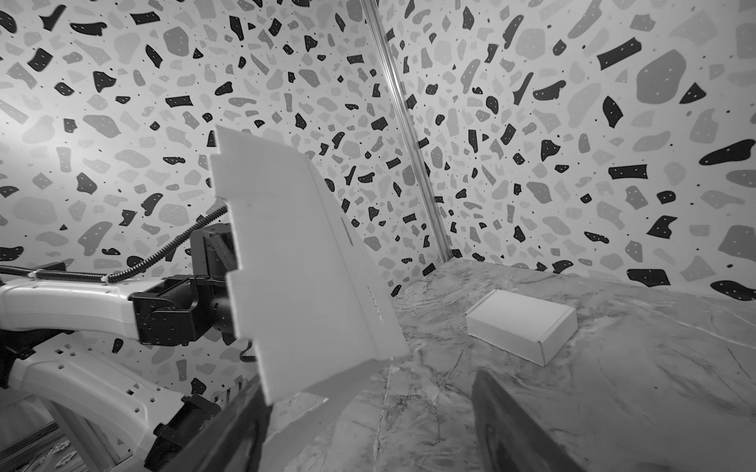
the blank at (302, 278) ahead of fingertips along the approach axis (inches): 0.5
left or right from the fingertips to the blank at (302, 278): left
